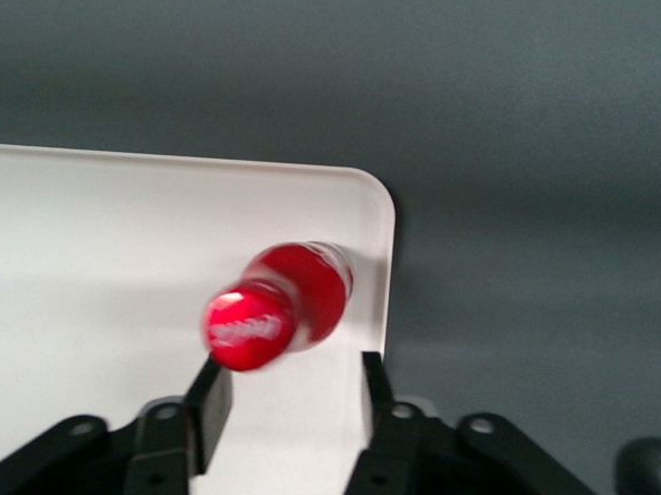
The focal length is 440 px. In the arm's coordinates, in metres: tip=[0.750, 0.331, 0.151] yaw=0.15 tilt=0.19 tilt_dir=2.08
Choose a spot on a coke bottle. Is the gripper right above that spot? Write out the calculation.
Coke bottle: pixel (279, 307)
Spot straight below the gripper: (320, 308)
Error right in the picture ≈ 0.001 m
Error up in the picture ≈ 0.027 m
Picture right, in the arm's axes = (cos(yaw), sin(yaw)) = (cos(0.15), sin(0.15)) = (0.989, 0.149)
Picture up, in the arm's axes = (-sin(yaw), cos(yaw)) = (-0.149, 0.989)
Move = error right × picture right + error up × picture up = 0.001 × (0.989, 0.149) + 0.027 × (-0.149, 0.989) = (-0.003, 0.027) m
New position = tip + move = (0.750, 0.331) + (-0.003, 0.027) = (0.747, 0.358) m
Distance to move = √((-0.003)² + 0.027²) = 0.027 m
Lined up (within 0.02 m)? 0.027 ≥ 0.02, so no
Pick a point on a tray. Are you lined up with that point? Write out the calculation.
Tray: pixel (85, 256)
Spot straight below the gripper: (320, 308)
Error right in the picture ≈ -0.178 m
Error up in the picture ≈ 0.041 m
Picture right, in the arm's axes = (cos(yaw), sin(yaw)) = (cos(0.15), sin(0.15)) = (0.989, 0.149)
Picture up, in the arm's axes = (-sin(yaw), cos(yaw)) = (-0.149, 0.989)
Move = error right × picture right + error up × picture up = -0.178 × (0.989, 0.149) + 0.041 × (-0.149, 0.989) = (-0.182, 0.014) m
New position = tip + move = (0.750, 0.331) + (-0.182, 0.014) = (0.568, 0.345) m
Distance to move = √((-0.182)² + 0.014²) = 0.183 m
Lined up (within 0.02 m)? 0.183 ≥ 0.02, so no
